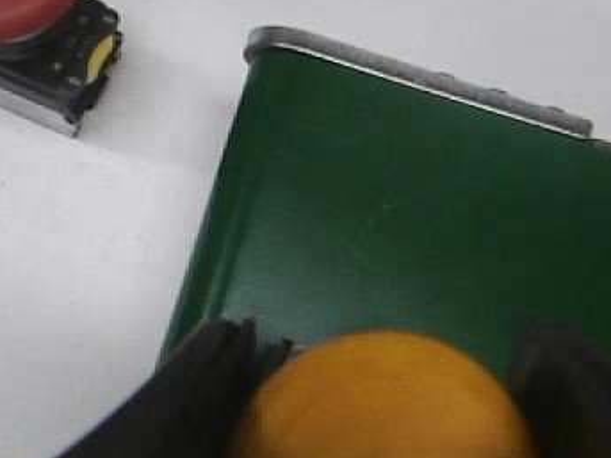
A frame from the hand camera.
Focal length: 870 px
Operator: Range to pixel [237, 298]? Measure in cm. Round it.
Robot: roughly 18 centimeters
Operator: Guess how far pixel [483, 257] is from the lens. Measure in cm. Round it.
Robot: roughly 19 centimeters
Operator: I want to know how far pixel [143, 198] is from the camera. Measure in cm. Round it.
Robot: roughly 25 centimeters
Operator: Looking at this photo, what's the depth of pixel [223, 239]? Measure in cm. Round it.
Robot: roughly 18 centimeters
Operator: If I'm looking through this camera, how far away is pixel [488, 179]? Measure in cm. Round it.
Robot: roughly 19 centimeters
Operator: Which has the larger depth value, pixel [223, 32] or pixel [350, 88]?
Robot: pixel [223, 32]
